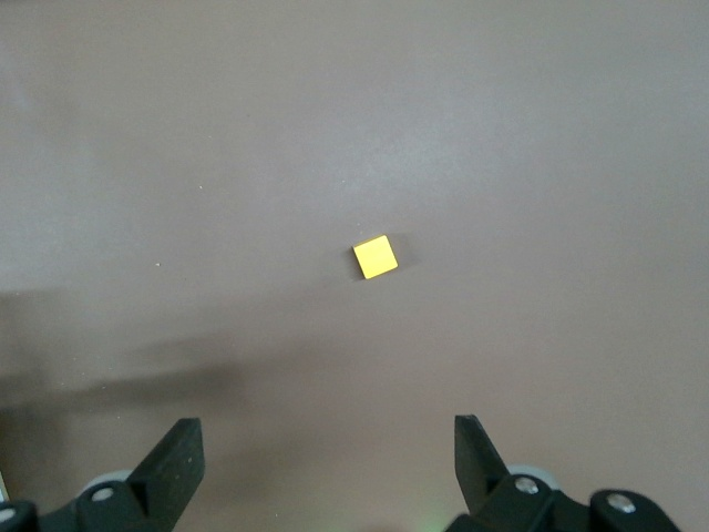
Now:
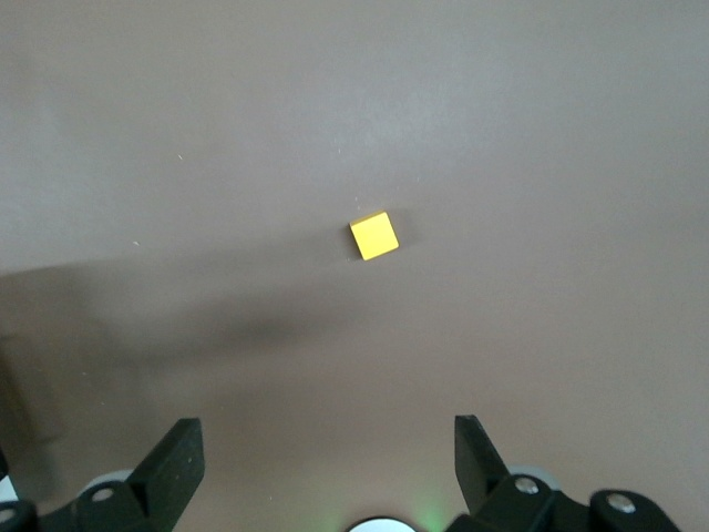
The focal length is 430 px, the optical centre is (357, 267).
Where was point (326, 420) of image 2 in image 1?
[330, 435]
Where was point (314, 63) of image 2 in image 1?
[321, 105]
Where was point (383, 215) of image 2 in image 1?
[383, 238]
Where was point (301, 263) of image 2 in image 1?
[308, 283]
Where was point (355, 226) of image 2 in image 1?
[357, 248]
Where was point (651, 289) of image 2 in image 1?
[638, 308]
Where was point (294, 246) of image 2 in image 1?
[301, 267]
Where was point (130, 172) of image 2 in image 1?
[155, 200]
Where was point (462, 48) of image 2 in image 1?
[452, 90]
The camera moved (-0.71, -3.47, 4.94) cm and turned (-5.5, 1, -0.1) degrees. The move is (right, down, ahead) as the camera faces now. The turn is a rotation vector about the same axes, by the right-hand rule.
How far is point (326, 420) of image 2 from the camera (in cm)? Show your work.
In image 1: (330, 435)
Lens distortion: small
Corrected for the turn = (330, 435) rotated by (5.5, -1, 0.1) degrees = (323, 389)
Disparity in y = 389 - 420 = -31 px
Pixels from centre = 389 - 267 = 122 px
Depth = (focal length * move down - pixels from centre * move ahead) / disparity = (430 * (-3.47) - 122 * 4.94) / (-31) = (-1492.1 - 602.68) / (-31) = -2094.78 / (-31) = 67.6 cm
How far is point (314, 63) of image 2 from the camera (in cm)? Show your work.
In image 1: (321, 105)
Lens distortion: small
Corrected for the turn = (321, 105) rotated by (5.5, -1, 0.1) degrees = (312, 56)
Disparity in y = 56 - 63 = -7 px, too small to triangulate
Depth by eye: about 57.0 cm
